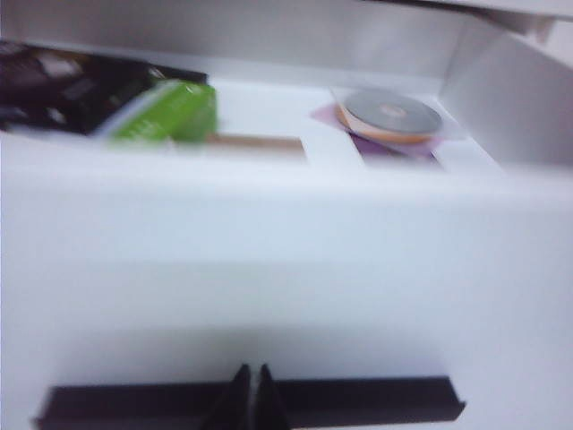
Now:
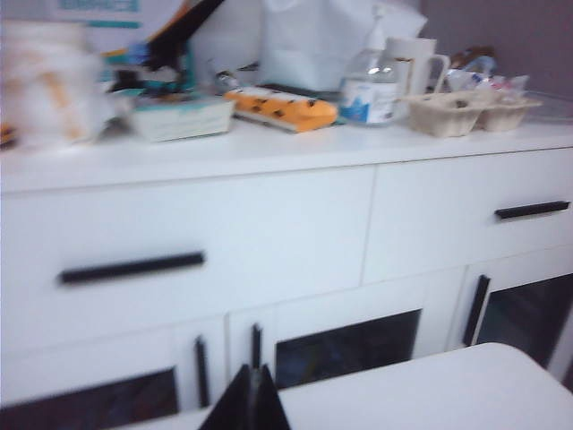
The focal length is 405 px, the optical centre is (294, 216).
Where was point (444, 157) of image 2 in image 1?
out of view
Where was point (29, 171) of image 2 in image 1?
out of view
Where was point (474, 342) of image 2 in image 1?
out of view
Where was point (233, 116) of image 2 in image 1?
out of view
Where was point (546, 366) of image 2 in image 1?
out of view
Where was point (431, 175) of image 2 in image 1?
out of view
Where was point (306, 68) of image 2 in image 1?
out of view
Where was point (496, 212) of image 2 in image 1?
out of view
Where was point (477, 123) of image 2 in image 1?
out of view
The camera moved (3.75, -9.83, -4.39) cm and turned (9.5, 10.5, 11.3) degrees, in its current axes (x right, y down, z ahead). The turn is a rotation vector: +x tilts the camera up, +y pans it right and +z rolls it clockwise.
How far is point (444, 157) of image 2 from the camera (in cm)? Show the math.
In image 1: out of view, so can't triangulate
Depth ≈ 54.8 cm
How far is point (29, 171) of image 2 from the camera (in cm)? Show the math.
In image 1: out of view, so can't triangulate
Depth ≈ 37.7 cm
